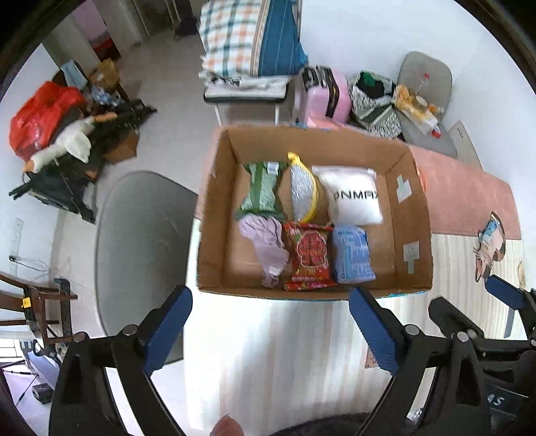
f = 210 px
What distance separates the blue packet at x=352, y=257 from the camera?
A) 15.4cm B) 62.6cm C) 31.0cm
C
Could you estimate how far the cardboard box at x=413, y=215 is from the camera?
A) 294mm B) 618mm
A
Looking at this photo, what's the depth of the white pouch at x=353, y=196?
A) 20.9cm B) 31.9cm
B
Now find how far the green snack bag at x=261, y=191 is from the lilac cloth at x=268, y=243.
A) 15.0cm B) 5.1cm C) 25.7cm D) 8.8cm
D
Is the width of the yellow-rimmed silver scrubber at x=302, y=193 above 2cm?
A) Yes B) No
A
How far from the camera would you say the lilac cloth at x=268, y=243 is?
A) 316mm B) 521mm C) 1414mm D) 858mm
A
